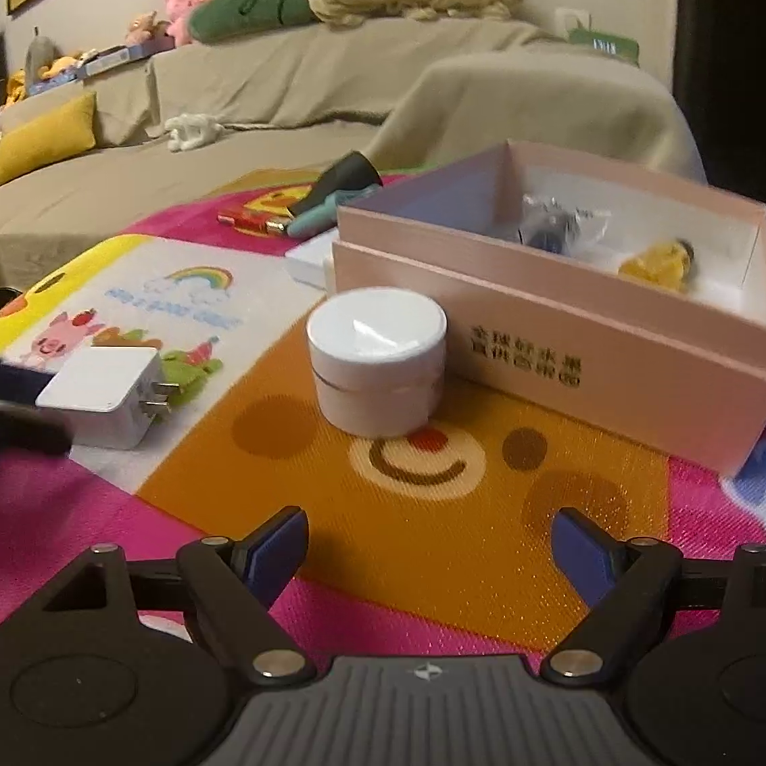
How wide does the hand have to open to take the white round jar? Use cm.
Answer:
5.0 cm wide.
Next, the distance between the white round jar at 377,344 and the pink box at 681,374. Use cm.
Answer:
I get 11.3 cm.
